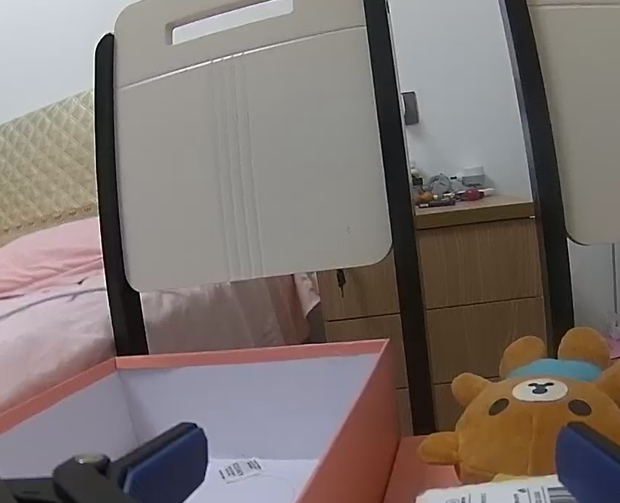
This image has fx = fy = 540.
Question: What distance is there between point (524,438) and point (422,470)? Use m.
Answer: Somewhere around 0.134 metres.

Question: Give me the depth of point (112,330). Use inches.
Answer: The depth is 23.2 inches.

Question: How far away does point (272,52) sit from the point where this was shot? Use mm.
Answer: 525 millimetres, roughly.

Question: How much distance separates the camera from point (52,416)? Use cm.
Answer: It's 44.5 centimetres away.

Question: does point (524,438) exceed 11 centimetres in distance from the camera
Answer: Yes.

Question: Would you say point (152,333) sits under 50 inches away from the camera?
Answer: Yes.

